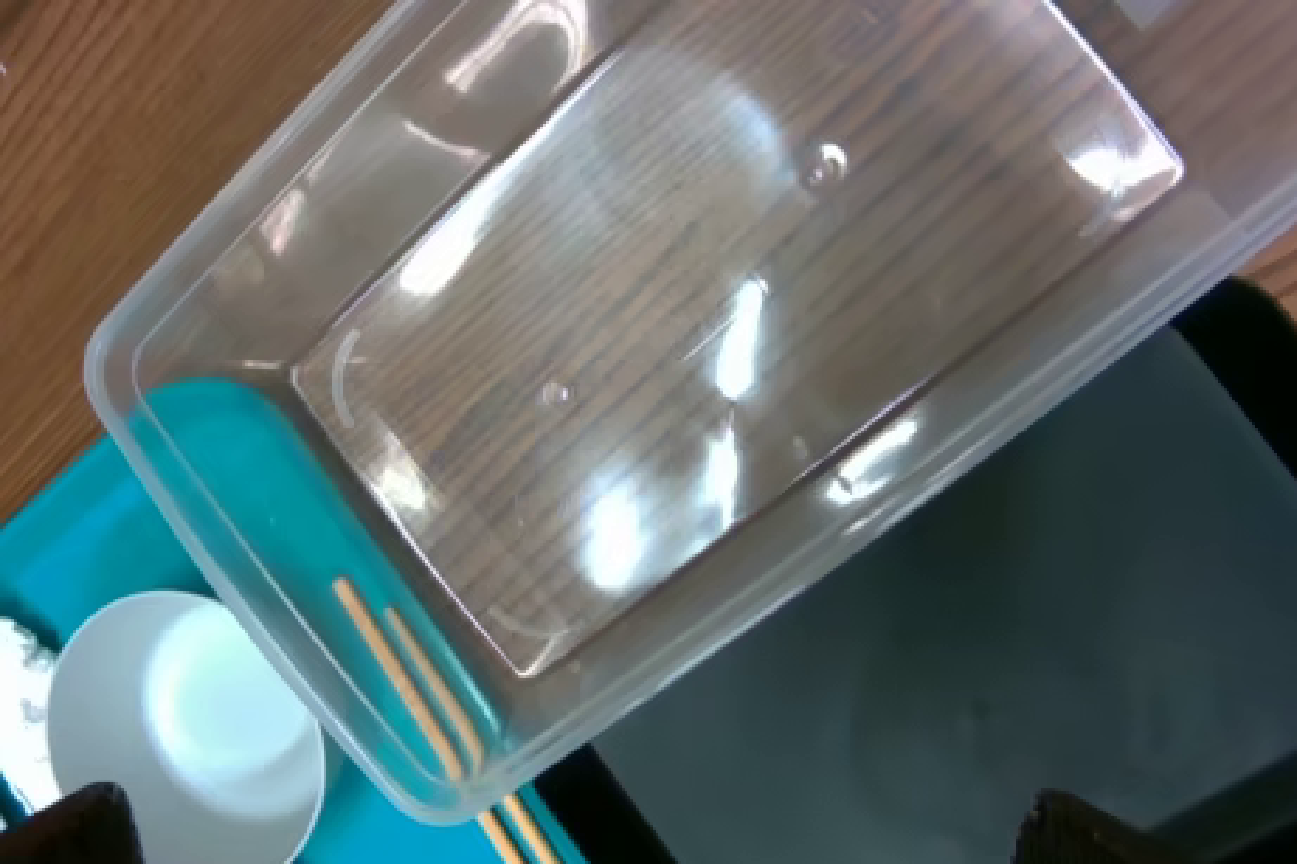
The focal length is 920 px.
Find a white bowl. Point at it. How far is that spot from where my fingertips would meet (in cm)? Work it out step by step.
Where the fingertips would meet: pixel (569, 837), depth ≈ 9.5 cm
White bowl: pixel (181, 721), depth ≈ 37.9 cm
Ahead = object depth - fingertip depth = 37.9 - 9.5 = 28.4 cm
Right of the fingertips ≈ -16.2 cm
Down from the fingertips ≈ 5.7 cm
Distance = √(ahead² + right² + down²) = √(28.4² + (-16.2)² + 5.7²) = 33.2 cm
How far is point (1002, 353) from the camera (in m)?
0.298
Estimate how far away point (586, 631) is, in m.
0.348
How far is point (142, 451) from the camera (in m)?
0.273
